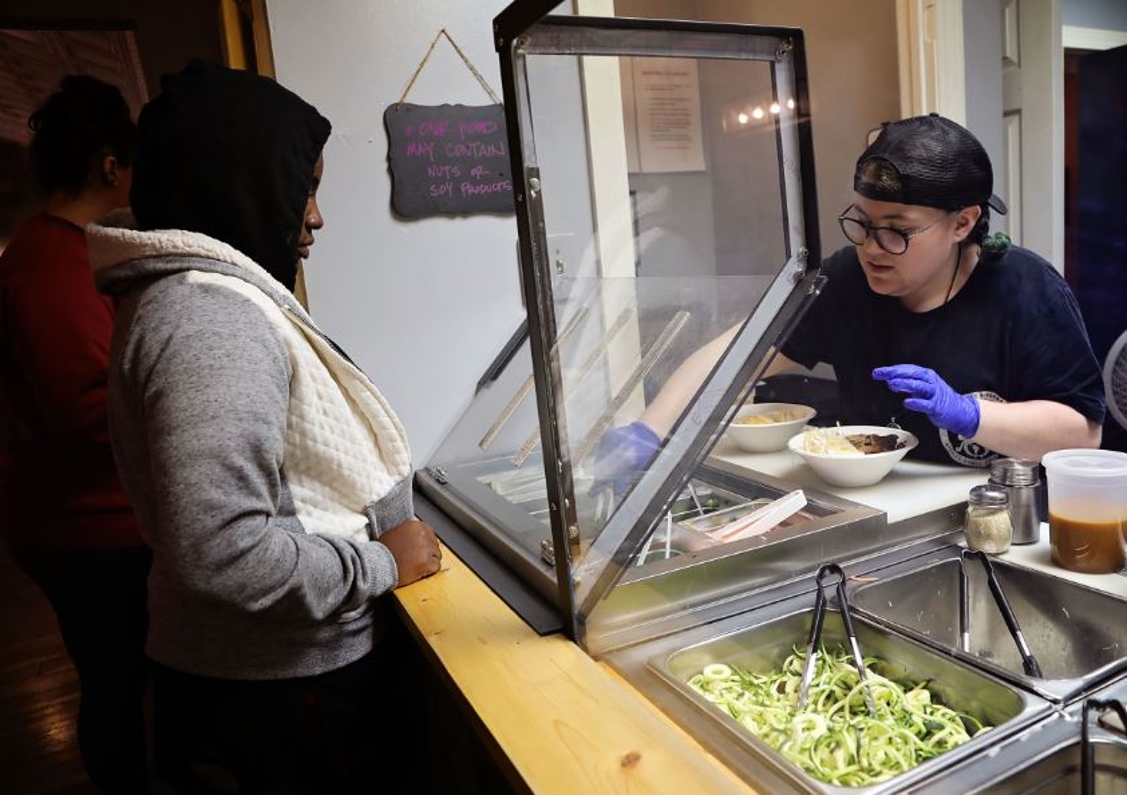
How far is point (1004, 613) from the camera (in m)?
1.080
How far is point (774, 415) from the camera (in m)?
1.820
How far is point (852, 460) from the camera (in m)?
1.473
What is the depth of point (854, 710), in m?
0.898
